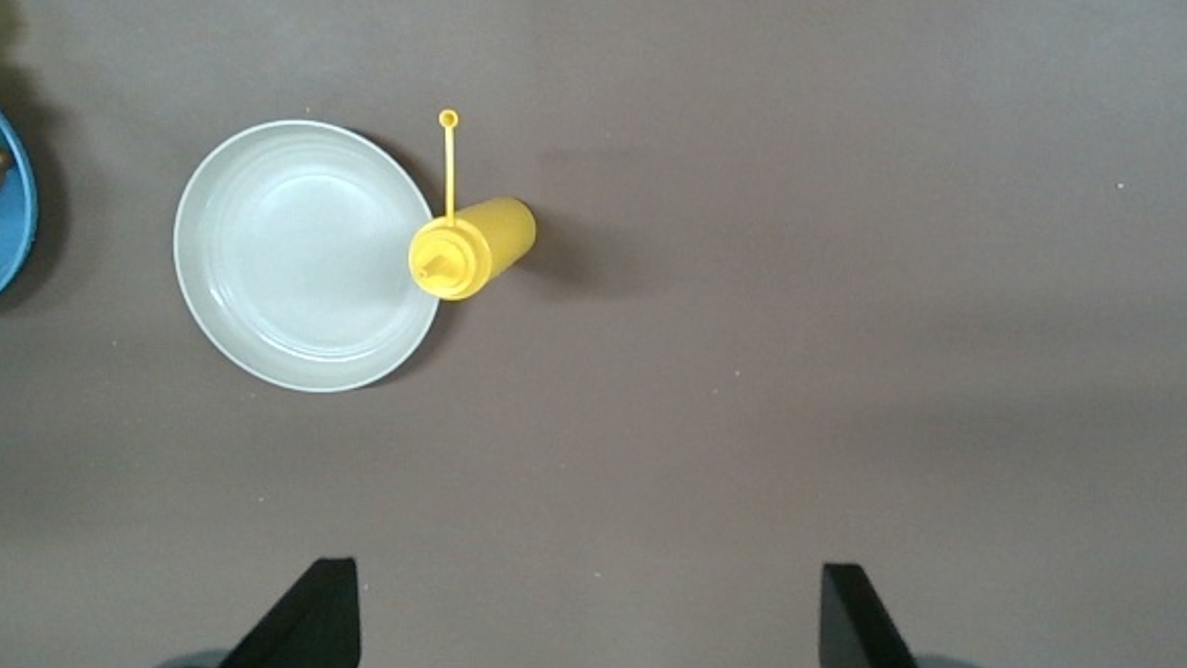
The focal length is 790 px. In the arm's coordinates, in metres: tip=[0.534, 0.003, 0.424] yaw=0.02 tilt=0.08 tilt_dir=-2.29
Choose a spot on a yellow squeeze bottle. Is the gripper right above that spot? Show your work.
Yellow squeeze bottle: at (460, 250)
Where the gripper would land: (659, 274)
Offset right in the image ≈ -0.103 m
Offset up in the image ≈ 0.037 m
Image right, in the arm's axes = (cos(yaw), sin(yaw)) = (cos(0.02), sin(0.02)) = (1.000, 0.020)
Image up, in the arm's axes = (-sin(yaw), cos(yaw)) = (-0.020, 1.000)
Move = offset right × image right + offset up × image up = -0.103 × (1.000, 0.020) + 0.037 × (-0.020, 1.000) = (-0.104, 0.035) m
Target = tip + move = (0.534, 0.003) + (-0.104, 0.035) = (0.430, 0.038) m
Length of the move = √((-0.104)² + 0.035²) = 0.110 m
Lined up (within 0.02 m)? 0.110 ≥ 0.02, so no
